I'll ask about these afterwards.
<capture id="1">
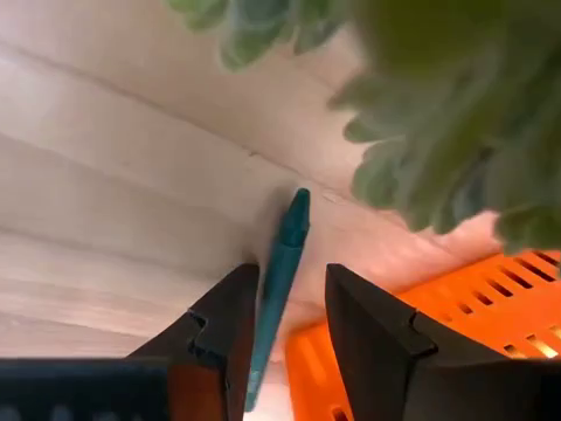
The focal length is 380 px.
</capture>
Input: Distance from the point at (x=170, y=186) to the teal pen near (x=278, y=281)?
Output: about 1.6 in
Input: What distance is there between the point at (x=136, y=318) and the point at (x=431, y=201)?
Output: about 3.4 in
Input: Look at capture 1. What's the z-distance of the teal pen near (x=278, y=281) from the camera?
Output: about 4.2 in
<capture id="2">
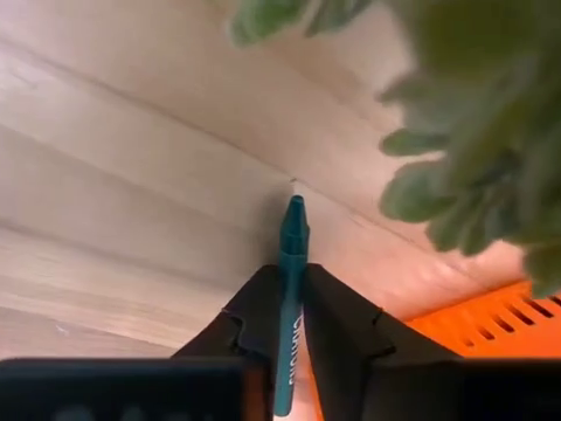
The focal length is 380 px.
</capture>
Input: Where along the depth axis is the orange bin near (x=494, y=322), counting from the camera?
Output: about 5.0 in
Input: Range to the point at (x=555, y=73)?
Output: about 3.2 in
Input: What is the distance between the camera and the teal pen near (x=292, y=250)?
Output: about 3.8 in
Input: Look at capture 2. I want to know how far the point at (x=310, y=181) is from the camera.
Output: about 3.6 in
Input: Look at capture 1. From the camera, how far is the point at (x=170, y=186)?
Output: about 3.3 in
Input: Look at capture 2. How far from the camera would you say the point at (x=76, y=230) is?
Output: about 3.2 in
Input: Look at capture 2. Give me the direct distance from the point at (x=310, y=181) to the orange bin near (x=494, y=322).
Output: about 3.3 in
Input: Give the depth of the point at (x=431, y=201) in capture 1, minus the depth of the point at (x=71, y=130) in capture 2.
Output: 1.4 in
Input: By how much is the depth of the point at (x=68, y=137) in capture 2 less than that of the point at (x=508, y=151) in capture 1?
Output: 0.9 in
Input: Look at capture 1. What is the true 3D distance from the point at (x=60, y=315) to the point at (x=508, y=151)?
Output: about 4.7 in
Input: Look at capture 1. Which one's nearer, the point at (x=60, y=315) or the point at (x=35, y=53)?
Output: the point at (x=35, y=53)
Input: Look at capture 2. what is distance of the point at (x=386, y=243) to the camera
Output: about 4.3 in
